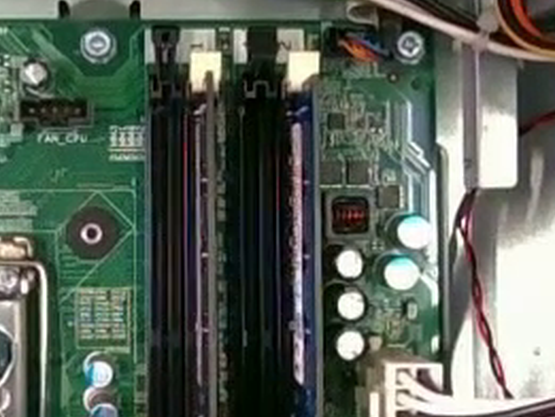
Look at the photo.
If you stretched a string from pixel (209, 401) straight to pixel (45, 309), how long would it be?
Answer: Around 4.2 cm.
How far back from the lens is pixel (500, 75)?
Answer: Around 21.0 cm.
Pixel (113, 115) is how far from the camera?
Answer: Around 19.1 cm.
